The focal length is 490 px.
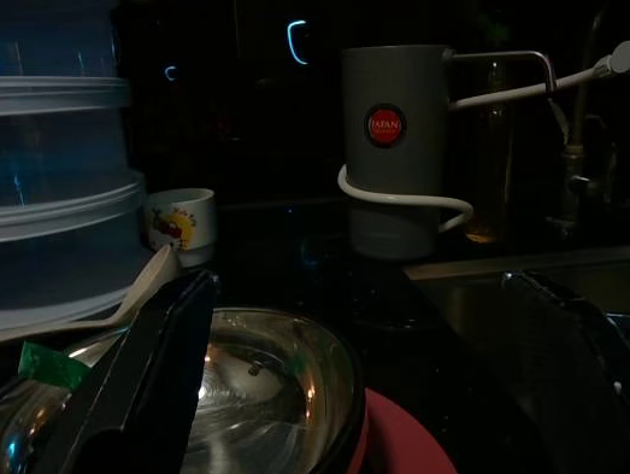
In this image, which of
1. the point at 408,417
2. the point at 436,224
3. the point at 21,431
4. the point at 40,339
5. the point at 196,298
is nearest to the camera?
the point at 196,298

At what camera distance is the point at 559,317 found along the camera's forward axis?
84 mm

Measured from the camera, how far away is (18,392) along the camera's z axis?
229mm

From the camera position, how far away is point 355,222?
0.585m

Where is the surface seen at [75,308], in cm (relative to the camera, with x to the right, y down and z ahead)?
(-22.1, 6.5, 45.4)

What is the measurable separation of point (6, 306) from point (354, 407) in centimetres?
38.1

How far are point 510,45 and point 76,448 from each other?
0.702 metres

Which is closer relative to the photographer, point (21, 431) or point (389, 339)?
point (21, 431)

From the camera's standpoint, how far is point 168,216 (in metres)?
0.558

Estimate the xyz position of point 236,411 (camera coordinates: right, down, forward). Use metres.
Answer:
(-0.038, 0.084, 0.238)

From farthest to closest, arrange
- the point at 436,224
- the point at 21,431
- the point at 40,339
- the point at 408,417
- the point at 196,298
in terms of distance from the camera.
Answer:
1. the point at 436,224
2. the point at 40,339
3. the point at 408,417
4. the point at 21,431
5. the point at 196,298

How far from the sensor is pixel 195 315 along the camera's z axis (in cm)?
9.1

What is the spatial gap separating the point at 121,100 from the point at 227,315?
0.295 meters

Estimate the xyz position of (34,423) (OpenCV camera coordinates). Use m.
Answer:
(-0.124, 0.083, 0.218)

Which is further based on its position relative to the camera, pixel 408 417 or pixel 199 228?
pixel 199 228

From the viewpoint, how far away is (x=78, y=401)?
0.070 m

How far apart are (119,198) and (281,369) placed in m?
0.297

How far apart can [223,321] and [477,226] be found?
43.4 centimetres

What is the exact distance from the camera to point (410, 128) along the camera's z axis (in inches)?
20.30

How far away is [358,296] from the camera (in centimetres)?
51.0

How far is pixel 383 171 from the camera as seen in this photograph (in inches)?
21.12

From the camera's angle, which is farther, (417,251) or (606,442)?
(417,251)

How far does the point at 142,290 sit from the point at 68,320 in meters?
0.071
